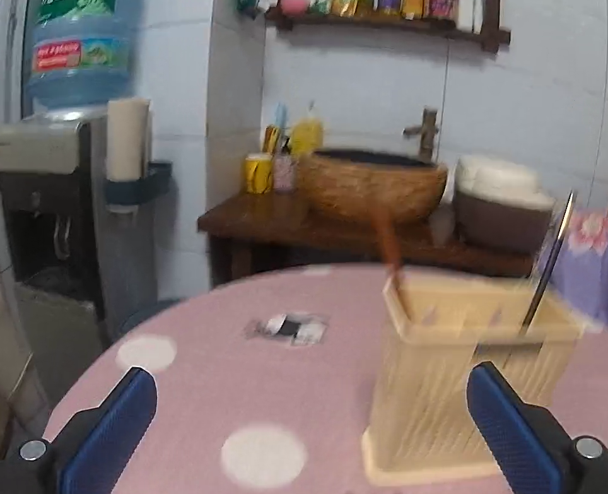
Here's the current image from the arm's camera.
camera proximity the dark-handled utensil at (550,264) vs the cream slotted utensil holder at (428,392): cream slotted utensil holder
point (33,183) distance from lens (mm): 714
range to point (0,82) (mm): 716
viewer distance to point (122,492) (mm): 241
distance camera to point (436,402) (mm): 237
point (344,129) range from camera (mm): 1226
